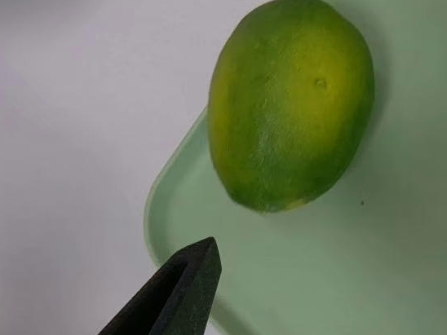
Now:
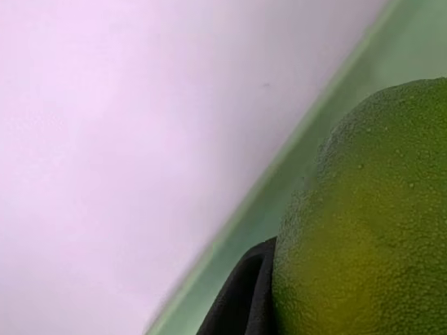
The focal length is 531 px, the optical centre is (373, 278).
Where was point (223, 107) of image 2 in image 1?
[224, 38]
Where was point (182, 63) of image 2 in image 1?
[203, 13]
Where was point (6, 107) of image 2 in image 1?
[107, 47]
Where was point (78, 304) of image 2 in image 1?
[135, 161]
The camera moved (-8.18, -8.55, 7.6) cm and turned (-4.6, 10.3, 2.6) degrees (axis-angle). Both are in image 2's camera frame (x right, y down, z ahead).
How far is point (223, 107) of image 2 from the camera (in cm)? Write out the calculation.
Same point in image 1: (224, 38)
Lens distortion: small
Corrected for the turn = (224, 38) rotated by (4.6, -10.3, -2.6) degrees = (92, -26)
Parallax in y = -26 − 107 = -133 px
Pixels from centre = -26 − 278 = -304 px
Depth = (focal length × move down − pixels from centre × move ahead) ÷ parallax = (531 × (-8.55) − (-304) × 7.6) ÷ (-133) = (-4540.05 − (-2310.4)) ÷ (-133) = -2229.65 ÷ (-133) = 16.8 cm
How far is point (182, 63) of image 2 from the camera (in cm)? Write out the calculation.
Same point in image 1: (203, 13)
Lens distortion: small
Corrected for the turn = (203, 13) rotated by (4.6, -10.3, -2.6) degrees = (64, -57)
Parallax in y = -57 − 63 = -120 px
Pixels from centre = -57 − 278 = -335 px
Depth = (focal length × move down − pixels from centre × move ahead) ÷ parallax = (531 × (-8.55) − (-335) × 7.6) ÷ (-120) = (-4540.05 − (-2546)) ÷ (-120) = -1994.05 ÷ (-120) = 16.6 cm
